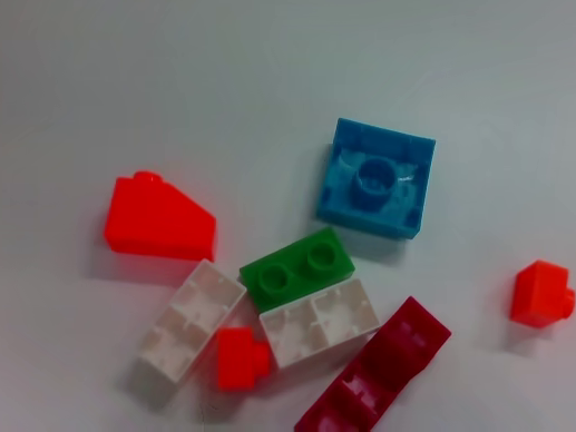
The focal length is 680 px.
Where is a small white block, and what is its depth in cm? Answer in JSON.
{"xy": [202, 304], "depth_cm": 18.8}
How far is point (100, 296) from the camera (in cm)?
19.9
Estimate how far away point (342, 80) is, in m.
0.23
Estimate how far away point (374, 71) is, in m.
0.23
